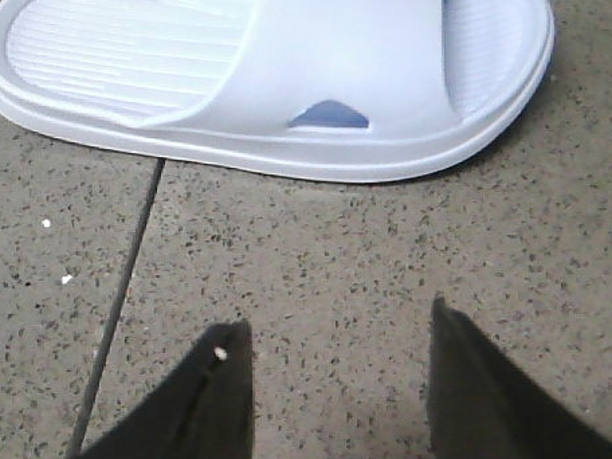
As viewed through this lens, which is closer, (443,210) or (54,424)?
(54,424)

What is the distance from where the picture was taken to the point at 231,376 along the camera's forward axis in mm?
100

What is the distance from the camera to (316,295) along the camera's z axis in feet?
0.807

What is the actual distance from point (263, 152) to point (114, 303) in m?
0.080

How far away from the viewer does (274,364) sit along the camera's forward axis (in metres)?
0.235

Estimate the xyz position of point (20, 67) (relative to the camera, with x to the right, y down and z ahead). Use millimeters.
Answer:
(-119, -67, 277)

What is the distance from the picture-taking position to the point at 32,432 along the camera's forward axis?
0.754ft

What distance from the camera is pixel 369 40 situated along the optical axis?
245 millimetres

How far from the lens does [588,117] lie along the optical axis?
0.276m

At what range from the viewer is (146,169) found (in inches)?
10.95

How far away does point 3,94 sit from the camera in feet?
0.896

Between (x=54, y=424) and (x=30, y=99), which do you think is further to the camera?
(x=30, y=99)

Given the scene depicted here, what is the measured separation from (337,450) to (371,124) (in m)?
0.115

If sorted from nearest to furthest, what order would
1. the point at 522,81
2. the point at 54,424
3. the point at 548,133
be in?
1. the point at 54,424
2. the point at 522,81
3. the point at 548,133

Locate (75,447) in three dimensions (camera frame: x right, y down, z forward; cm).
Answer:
(-7.5, 7.1, 22.6)

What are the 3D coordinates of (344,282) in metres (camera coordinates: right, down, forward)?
(0.014, 0.020, 0.248)

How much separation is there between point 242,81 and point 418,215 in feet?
0.282

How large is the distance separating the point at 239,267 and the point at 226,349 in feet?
0.500

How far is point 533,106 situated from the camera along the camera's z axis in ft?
0.923

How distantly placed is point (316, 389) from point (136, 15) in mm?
177

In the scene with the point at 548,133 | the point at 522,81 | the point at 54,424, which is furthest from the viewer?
the point at 548,133

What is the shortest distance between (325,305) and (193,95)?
98 mm

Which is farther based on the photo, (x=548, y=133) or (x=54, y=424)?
(x=548, y=133)
